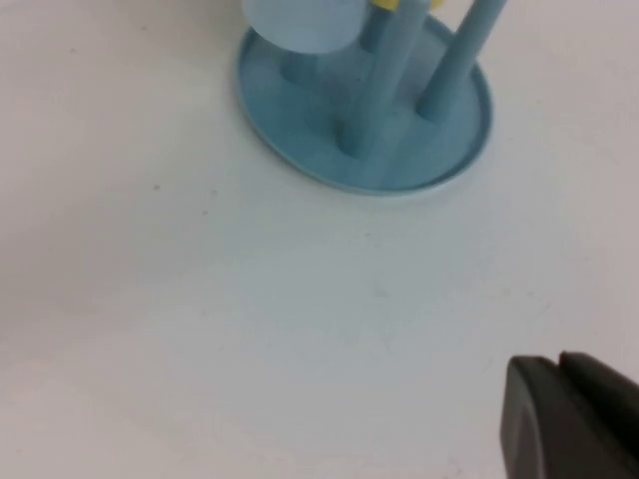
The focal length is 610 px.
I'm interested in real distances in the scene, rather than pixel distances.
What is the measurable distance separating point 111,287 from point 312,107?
0.192 m

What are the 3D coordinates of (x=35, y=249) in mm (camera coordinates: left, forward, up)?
(164, 351, -3)

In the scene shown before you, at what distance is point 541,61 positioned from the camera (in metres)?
0.539

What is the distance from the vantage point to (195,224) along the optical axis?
1.248ft

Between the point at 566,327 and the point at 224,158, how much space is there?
0.824 feet

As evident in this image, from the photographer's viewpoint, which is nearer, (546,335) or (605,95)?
(546,335)

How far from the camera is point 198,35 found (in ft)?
1.564

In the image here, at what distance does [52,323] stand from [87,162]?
0.370 ft

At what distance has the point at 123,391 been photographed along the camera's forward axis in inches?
12.54

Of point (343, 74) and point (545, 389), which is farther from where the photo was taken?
point (343, 74)

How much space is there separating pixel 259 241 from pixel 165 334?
0.083 meters

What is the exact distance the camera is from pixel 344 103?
0.449m

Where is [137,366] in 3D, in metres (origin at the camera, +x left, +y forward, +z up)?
(0.099, 0.327, -0.065)

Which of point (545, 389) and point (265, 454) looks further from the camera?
point (265, 454)

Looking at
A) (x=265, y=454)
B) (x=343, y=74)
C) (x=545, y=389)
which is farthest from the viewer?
(x=343, y=74)

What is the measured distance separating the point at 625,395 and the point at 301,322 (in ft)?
0.894

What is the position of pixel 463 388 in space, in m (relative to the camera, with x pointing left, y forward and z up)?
(-0.082, 0.355, -0.083)

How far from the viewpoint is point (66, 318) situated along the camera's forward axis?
333 mm

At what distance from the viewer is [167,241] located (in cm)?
37.0

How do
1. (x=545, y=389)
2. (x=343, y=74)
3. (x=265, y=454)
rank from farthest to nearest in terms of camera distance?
(x=343, y=74) > (x=265, y=454) > (x=545, y=389)

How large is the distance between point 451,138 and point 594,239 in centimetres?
12.5

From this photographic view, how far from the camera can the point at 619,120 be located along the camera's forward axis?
515mm

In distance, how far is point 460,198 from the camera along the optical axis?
436 millimetres
